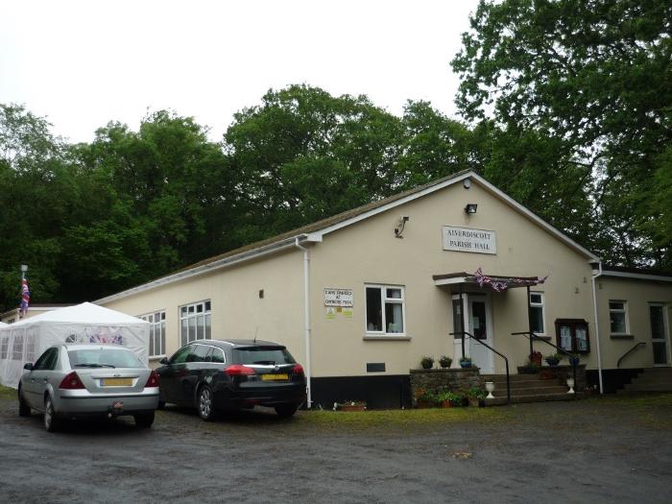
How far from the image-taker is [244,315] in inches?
782

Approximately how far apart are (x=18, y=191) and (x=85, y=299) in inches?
323

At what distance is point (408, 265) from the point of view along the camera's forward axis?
18.9m

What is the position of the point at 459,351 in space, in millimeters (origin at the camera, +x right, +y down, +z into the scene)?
(3278, 2653, 19156)

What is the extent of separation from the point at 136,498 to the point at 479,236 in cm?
1495

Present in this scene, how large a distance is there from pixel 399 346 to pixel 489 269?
4080 mm

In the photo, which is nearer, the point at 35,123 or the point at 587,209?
the point at 587,209

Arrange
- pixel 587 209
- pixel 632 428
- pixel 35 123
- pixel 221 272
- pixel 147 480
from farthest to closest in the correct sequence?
pixel 35 123 → pixel 587 209 → pixel 221 272 → pixel 632 428 → pixel 147 480

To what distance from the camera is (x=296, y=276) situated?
57.7ft

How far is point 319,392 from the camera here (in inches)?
663

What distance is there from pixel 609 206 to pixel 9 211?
106 ft

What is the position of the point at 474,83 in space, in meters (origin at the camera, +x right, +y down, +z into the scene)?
(4.65, -5.66, 24.14)

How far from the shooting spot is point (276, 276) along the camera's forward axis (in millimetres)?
18438

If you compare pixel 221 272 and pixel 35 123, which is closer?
pixel 221 272

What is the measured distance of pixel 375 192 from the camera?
4553 cm

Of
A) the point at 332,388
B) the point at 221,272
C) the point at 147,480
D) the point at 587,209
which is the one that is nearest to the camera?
the point at 147,480

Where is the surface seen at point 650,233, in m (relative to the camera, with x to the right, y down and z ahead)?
(9.76, -0.57, 22.39)

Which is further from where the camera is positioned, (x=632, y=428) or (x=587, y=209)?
(x=587, y=209)

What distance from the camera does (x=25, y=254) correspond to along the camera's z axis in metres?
41.7

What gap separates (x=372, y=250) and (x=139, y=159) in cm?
3242

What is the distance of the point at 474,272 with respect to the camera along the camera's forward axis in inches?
795

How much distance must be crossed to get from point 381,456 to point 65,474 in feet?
13.2

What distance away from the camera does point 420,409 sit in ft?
55.2
